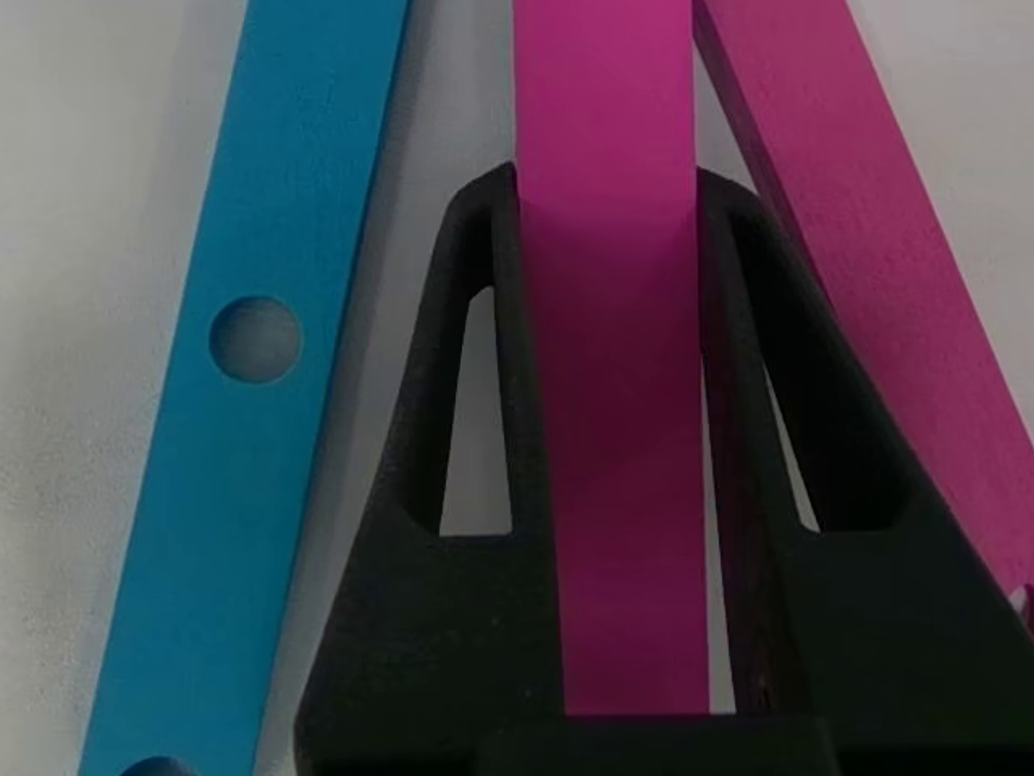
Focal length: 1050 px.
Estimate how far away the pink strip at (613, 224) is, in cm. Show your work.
Real size ≈ 1.8 cm
Endpoints: (523, 227), (694, 222)
Size in the image = √((694 - 523)² + (227 - 222)²) = 171 px
Distance from the camera = focal length × real size / size in the image = 1050 × 1.8 / 171 = 11.1 cm
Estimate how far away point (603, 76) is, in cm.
11.0
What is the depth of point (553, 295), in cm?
11.0
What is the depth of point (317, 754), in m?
0.07
